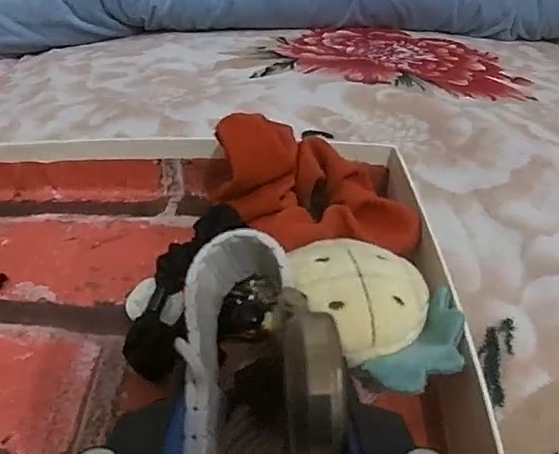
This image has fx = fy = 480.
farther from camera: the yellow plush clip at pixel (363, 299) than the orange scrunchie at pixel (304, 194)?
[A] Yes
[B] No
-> B
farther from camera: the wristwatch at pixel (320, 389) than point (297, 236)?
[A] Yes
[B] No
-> B
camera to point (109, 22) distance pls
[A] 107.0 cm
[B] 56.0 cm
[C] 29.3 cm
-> B
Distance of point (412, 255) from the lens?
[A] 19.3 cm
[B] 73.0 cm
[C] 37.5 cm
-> A
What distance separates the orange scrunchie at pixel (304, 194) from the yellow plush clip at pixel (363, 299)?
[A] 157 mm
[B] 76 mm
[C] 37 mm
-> B
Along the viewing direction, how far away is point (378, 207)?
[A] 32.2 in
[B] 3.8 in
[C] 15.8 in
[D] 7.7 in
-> D
